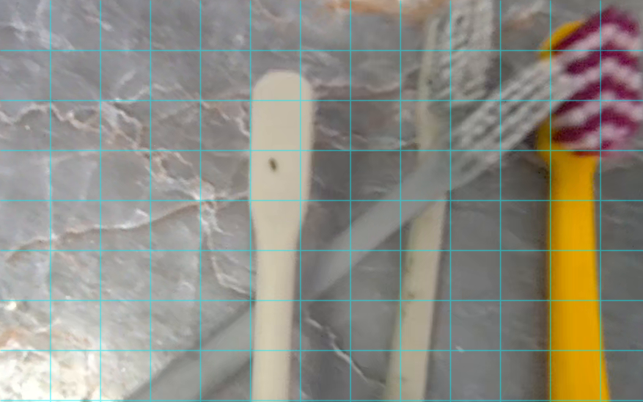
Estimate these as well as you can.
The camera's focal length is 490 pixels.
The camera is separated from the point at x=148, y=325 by 0.100m.
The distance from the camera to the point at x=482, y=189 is 0.110m.
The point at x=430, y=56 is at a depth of 0.110m.
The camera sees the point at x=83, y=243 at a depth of 0.101m.
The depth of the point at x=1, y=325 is 0.097m.
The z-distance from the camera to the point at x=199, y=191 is 0.105m.
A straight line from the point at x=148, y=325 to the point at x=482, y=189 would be 0.076m long.
